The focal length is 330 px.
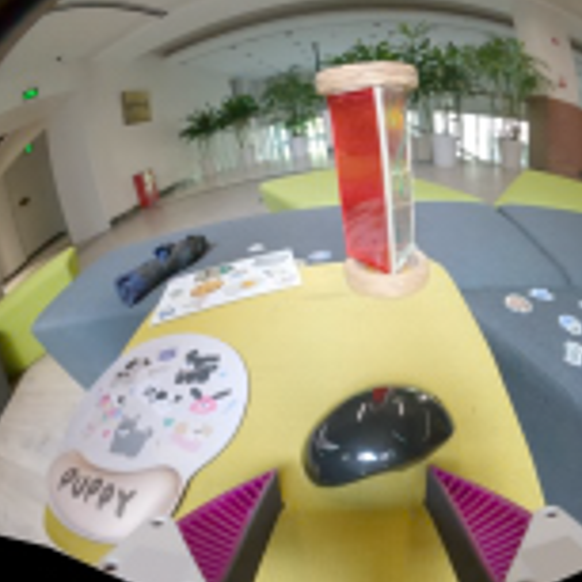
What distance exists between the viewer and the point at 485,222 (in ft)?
2.180

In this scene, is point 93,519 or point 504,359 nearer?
point 93,519

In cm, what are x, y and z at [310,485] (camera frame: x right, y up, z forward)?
(0.9, -12.2, 18.6)

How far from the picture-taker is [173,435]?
239 millimetres

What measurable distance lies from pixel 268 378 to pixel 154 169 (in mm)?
5983

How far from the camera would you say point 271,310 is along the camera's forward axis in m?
0.382

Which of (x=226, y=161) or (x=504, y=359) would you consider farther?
(x=226, y=161)

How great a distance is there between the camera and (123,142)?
4431 mm

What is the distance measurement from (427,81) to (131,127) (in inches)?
173.90

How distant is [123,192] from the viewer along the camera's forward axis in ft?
15.174

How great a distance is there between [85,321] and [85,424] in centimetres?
48.7

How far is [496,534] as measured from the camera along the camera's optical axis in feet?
0.216

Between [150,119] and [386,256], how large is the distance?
20.151 feet

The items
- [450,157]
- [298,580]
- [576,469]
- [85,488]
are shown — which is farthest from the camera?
[450,157]

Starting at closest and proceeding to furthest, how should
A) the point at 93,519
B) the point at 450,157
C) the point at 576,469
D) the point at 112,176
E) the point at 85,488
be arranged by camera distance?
the point at 93,519 < the point at 85,488 < the point at 576,469 < the point at 450,157 < the point at 112,176

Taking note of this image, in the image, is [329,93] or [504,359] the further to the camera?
[504,359]

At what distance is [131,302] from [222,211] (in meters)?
2.745

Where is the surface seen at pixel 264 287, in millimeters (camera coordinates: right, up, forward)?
(-35, 6, 433)

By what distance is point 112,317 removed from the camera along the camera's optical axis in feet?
2.091

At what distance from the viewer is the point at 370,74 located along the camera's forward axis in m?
0.248

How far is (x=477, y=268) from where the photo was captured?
1.586 ft

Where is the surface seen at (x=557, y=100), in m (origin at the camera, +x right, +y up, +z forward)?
(3.291, 2.806, 2.725)

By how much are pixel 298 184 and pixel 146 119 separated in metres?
5.157
